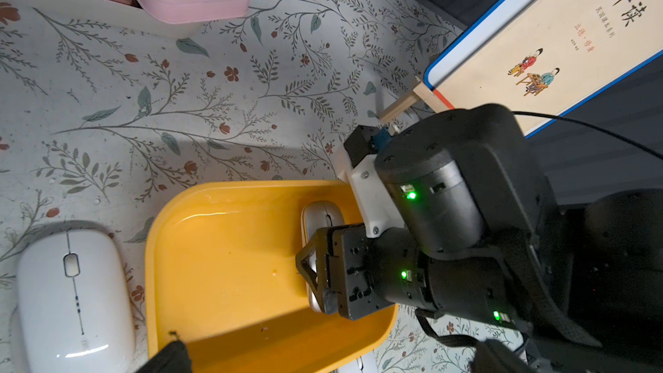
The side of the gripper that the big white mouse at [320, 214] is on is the left.
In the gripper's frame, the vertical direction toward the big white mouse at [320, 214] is down.
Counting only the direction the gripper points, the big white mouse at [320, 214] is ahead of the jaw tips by 21.8 cm.
